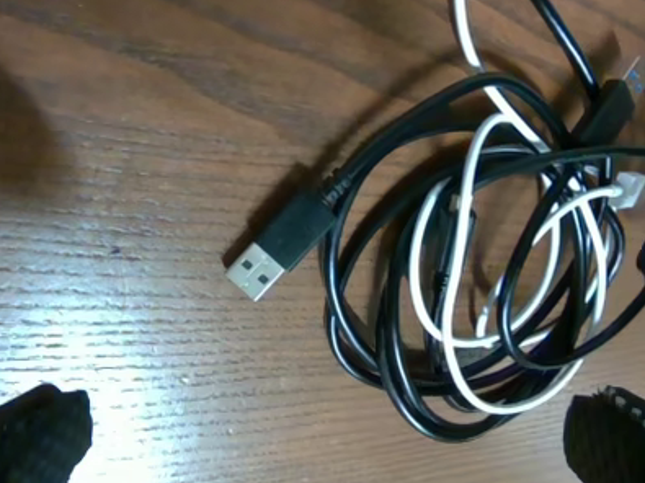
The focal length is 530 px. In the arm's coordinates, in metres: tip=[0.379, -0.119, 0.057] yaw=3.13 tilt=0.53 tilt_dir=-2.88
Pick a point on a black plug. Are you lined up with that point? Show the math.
Black plug: pixel (283, 247)
Spot straight below the gripper: (212, 282)
Error right in the image ≈ 0.018 m
Error up in the image ≈ 0.011 m
Image right, in the arm's axes = (cos(yaw), sin(yaw)) = (cos(3.13), sin(3.13)) = (-1.000, 0.012)
Image up, in the arm's axes = (-sin(yaw), cos(yaw)) = (-0.012, -1.000)
Move = error right × image right + error up × image up = 0.018 × (-1.000, 0.012) + 0.011 × (-0.012, -1.000) = (-0.018, -0.011) m
Goal = tip + move = (0.379, -0.119) + (-0.018, -0.011) = (0.361, -0.130) m
Distance to move = √((-0.018)² + (-0.011)²) = 0.021 m
Lined up (within 0.02 m)? 0.021 ≥ 0.02, so no
